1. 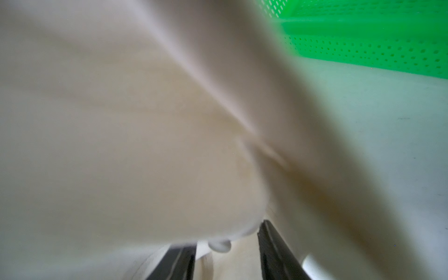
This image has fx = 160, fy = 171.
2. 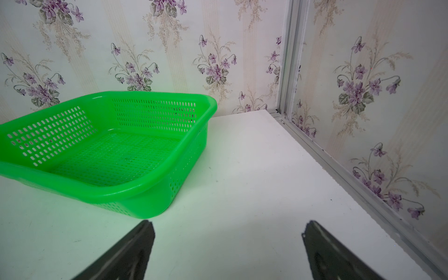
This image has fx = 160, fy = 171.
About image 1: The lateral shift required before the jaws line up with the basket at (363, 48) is 14.0 cm to the right.
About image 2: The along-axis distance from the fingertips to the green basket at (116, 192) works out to 5.0 cm.
